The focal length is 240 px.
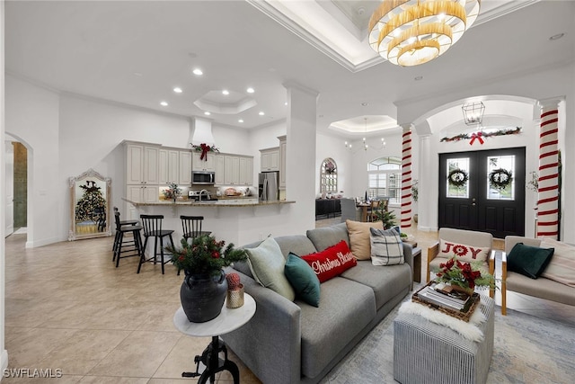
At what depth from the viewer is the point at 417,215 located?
778 centimetres

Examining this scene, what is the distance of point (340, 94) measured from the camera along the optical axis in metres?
5.30

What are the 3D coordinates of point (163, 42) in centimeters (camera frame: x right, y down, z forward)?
(-184, -221, 348)

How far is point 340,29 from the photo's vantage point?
3.56 meters

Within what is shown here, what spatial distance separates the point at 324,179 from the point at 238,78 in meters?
5.94

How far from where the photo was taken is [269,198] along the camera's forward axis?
686cm

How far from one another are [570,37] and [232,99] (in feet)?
20.9

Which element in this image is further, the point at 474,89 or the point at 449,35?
the point at 474,89

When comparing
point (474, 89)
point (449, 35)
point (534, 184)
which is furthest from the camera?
point (534, 184)

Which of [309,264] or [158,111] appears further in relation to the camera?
[158,111]

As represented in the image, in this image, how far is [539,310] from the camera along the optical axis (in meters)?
2.56

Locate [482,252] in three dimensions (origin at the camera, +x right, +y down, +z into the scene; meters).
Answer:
(2.39, 0.74, 2.89)

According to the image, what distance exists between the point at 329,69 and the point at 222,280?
4.02 meters

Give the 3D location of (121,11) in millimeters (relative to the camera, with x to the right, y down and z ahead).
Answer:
(-2034, -2216, 2885)

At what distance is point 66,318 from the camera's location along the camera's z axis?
2365mm

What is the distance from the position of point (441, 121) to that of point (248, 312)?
25.4 feet

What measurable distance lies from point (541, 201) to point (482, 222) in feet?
8.48

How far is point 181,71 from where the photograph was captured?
4328 millimetres

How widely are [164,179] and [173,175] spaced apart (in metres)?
0.27

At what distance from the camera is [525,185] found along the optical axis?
564 centimetres

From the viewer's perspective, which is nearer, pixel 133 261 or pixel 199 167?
pixel 133 261

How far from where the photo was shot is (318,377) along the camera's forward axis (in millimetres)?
1572

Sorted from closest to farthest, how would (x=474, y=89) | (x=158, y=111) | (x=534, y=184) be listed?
(x=474, y=89) < (x=534, y=184) < (x=158, y=111)
